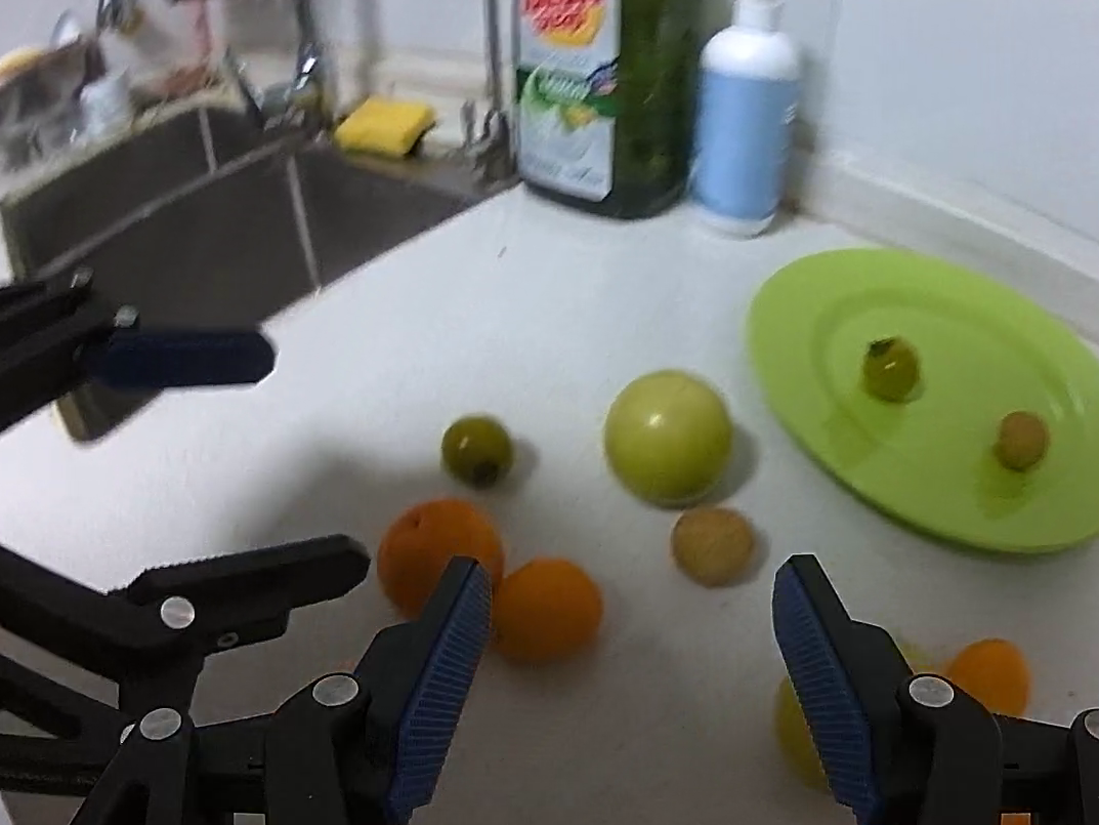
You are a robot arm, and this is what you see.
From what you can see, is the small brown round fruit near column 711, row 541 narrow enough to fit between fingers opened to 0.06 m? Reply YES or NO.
YES
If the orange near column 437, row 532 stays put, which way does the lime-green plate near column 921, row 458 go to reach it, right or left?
Left
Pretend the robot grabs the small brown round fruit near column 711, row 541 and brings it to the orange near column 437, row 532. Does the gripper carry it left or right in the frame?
Left
